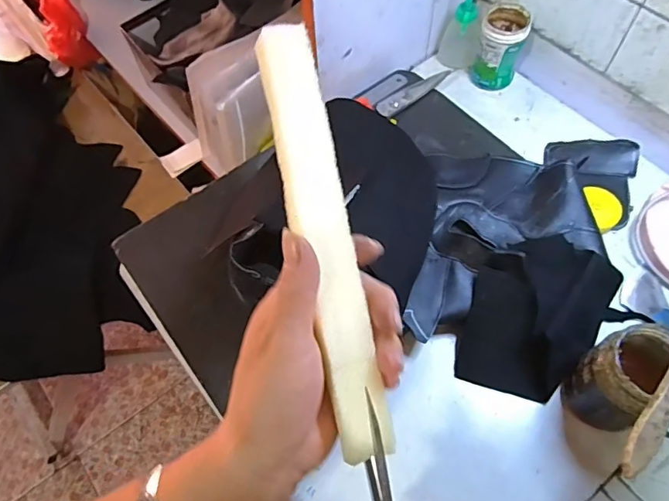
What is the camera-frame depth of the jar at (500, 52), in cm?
57.7
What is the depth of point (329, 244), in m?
0.245
